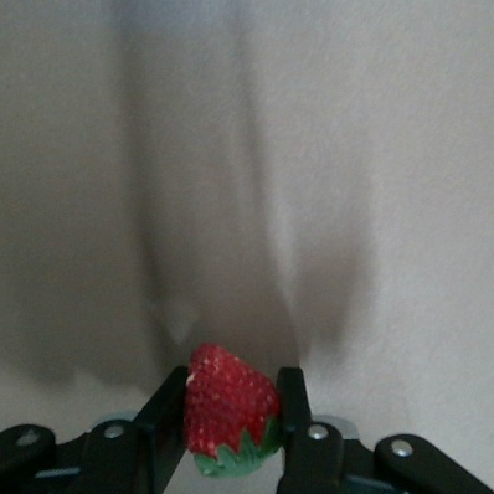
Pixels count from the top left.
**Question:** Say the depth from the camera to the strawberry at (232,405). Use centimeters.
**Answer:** 12.9 cm

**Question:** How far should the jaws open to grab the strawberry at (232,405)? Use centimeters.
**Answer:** 2.6 cm

